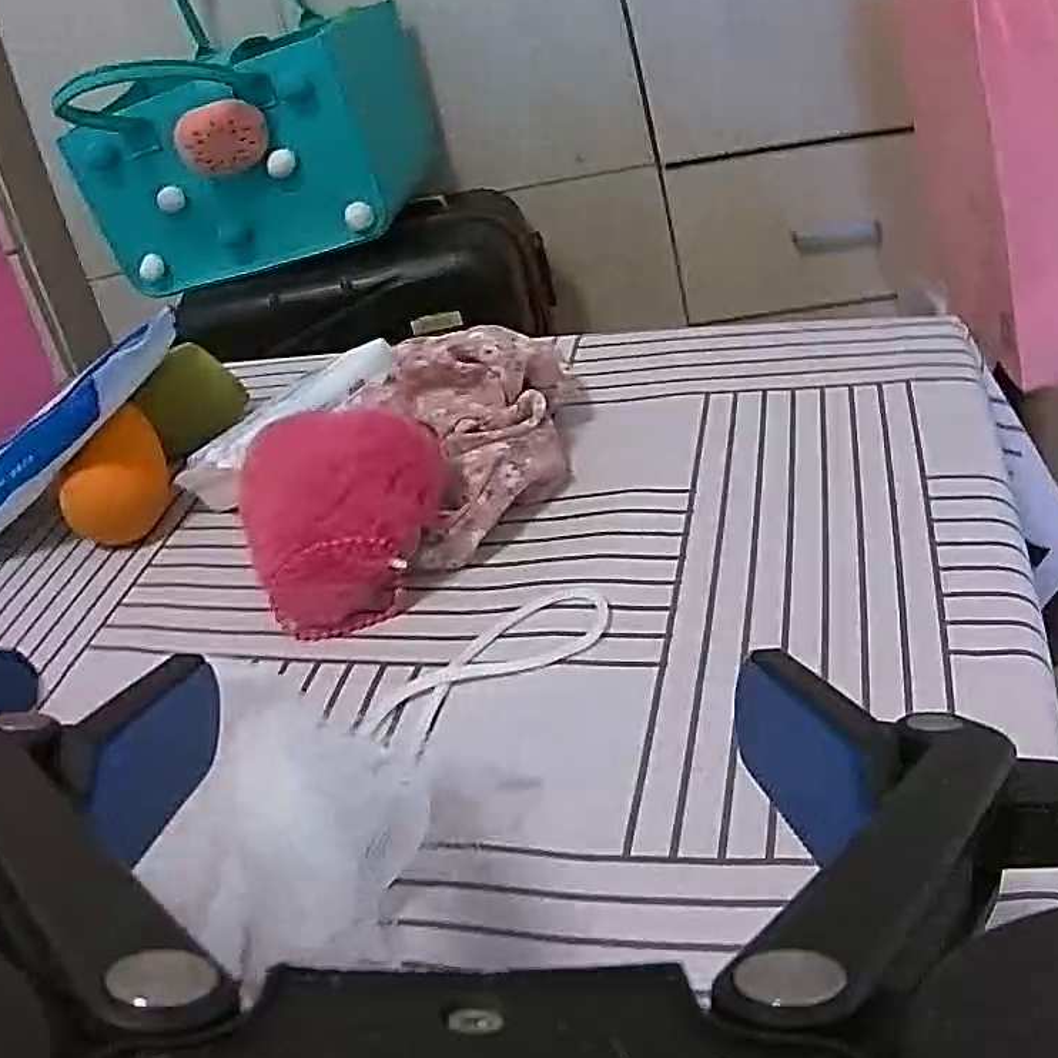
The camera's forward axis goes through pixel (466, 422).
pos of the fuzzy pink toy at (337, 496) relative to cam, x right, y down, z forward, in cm (-3.7, 1.6, 29.2)
